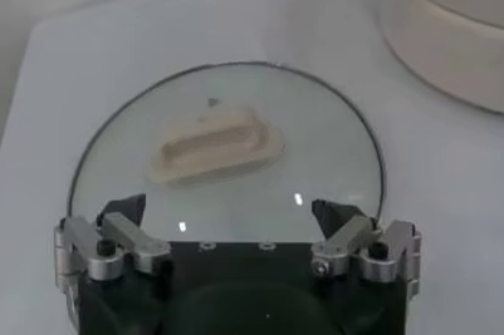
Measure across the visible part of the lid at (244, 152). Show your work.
Physical span ≈ 27.3 cm
Edges: (86, 152), (378, 152)
Apparent span = 378 − 86 = 292 px
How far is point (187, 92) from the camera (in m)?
0.440
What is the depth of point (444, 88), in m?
0.367
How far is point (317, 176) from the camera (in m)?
0.341
